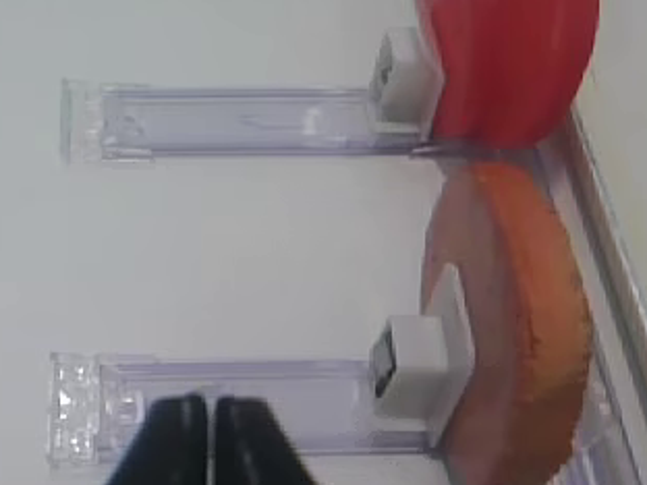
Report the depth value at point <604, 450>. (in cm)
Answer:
34.6 cm
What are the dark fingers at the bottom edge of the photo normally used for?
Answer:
They are normally used to grip and pick things up.
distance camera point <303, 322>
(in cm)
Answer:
37.0 cm
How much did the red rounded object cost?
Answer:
Can't tell from the photo.
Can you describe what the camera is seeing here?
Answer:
Two clear plastic strips lie across a pale surface, each with a white blocky piece at its right end. Next to those pieces are a red rounded object at the top and an orange-brown disc-like object below it. Part of a dark gripper shows at the bottom edge.
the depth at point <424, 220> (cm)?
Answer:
40.0 cm
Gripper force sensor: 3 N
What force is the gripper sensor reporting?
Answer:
3 N
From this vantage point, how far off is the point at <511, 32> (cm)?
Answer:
36.8 cm
